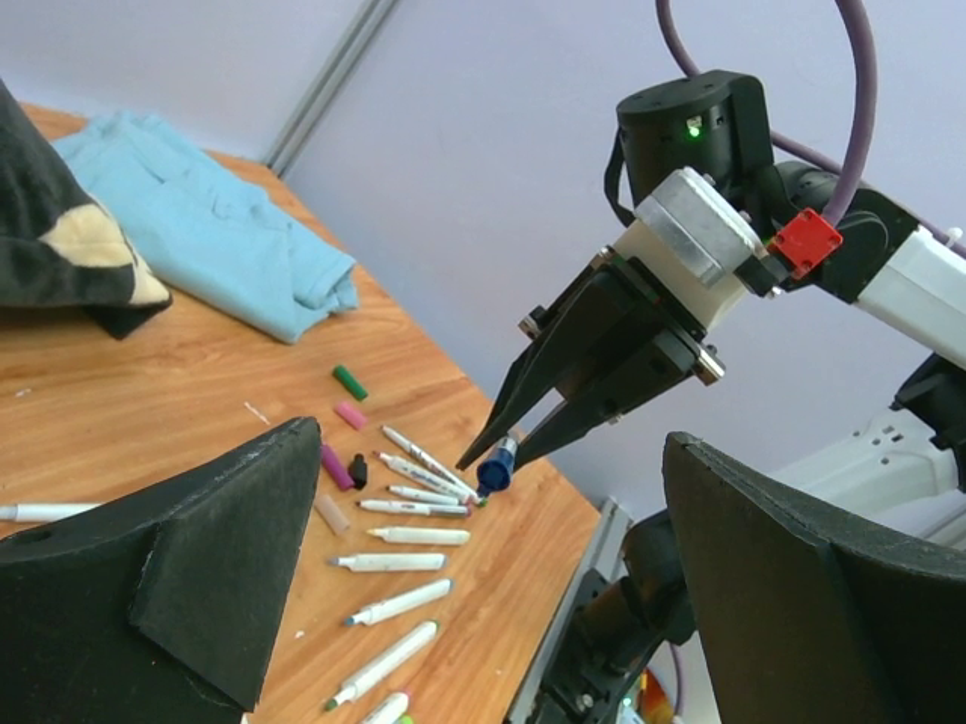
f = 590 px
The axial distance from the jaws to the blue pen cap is 2.1 centimeters.
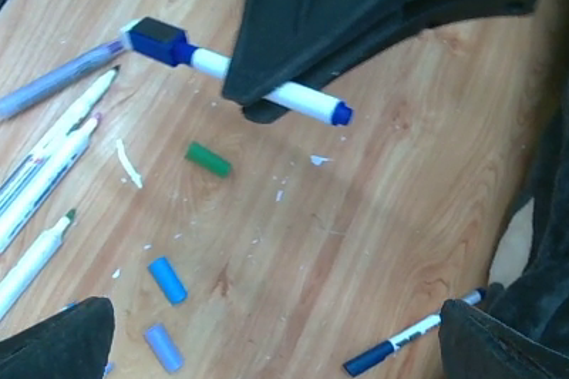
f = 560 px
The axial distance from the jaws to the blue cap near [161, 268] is 13.8 centimeters.
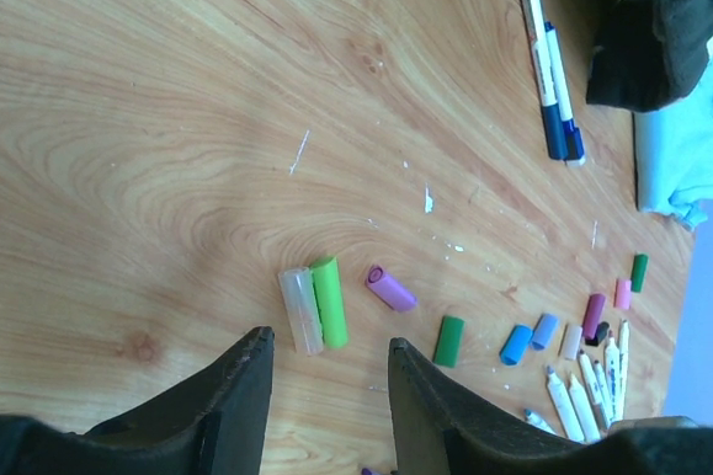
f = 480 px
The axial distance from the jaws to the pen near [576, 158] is 23.9 centimeters.
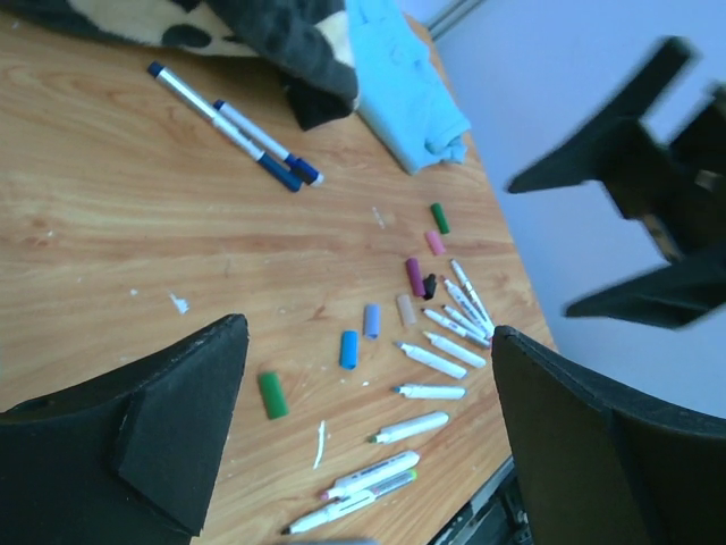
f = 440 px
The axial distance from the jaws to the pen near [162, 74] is 23.4 centimeters.
